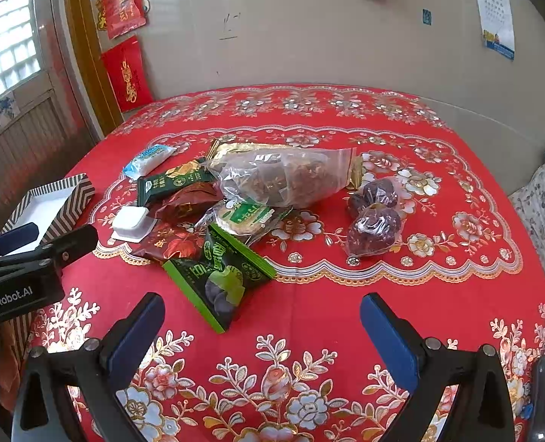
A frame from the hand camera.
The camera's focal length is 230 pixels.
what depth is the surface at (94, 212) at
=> 255 mm.
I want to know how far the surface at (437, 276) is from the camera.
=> 163 mm.
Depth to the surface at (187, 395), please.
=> 117 mm.
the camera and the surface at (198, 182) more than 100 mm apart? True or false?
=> True.
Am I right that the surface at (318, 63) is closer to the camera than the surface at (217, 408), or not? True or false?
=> False.
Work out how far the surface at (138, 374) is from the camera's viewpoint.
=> 124 mm.
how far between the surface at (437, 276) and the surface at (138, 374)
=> 256 mm.
